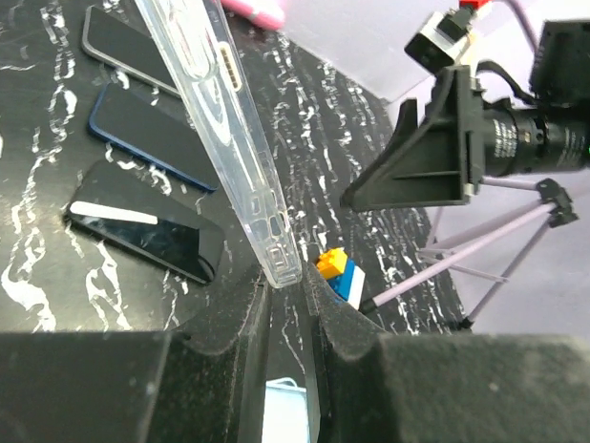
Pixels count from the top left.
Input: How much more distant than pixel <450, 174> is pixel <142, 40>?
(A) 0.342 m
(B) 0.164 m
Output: (B)
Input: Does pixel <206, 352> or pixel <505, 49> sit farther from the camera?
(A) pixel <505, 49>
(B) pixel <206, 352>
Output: (A)
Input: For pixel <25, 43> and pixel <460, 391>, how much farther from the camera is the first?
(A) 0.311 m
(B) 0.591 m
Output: (A)
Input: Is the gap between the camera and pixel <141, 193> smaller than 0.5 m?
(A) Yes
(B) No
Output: (A)
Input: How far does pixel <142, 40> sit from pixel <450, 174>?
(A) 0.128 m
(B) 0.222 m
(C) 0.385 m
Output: (C)
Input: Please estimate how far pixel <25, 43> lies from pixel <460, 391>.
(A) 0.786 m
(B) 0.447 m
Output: (B)
